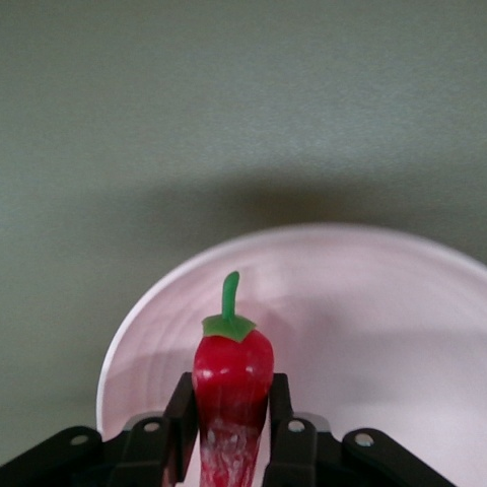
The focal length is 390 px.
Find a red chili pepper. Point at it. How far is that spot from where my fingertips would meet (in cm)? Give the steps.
Where the fingertips would meet: at (234, 396), depth ≈ 16.4 cm
Red chili pepper: at (232, 378), depth ≈ 12.8 cm
Forward = object depth − fingertip depth = 12.8 − 16.4 = -3.6 cm
Right of the fingertips ≈ 0.2 cm
Down from the fingertips ≈ -1.9 cm
Total distance = √(forward² + right² + down²) = √((-3.6)² + 0.2² + (-1.9)²) = 4.1 cm
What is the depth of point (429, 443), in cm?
17.0
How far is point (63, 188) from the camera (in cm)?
17.5
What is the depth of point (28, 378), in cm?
19.5
